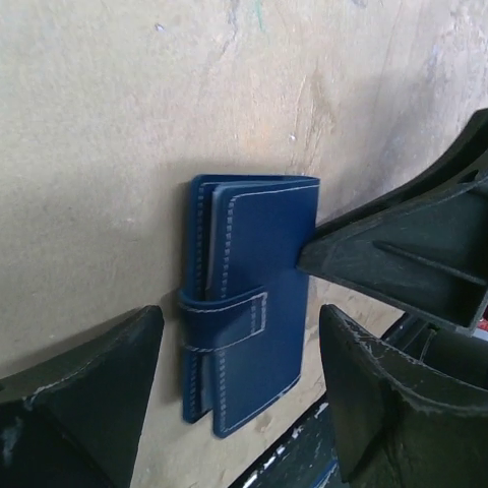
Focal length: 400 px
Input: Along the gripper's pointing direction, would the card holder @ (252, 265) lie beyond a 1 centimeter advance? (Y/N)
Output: Y.
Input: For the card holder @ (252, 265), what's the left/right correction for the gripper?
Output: Right 0.5 centimeters.
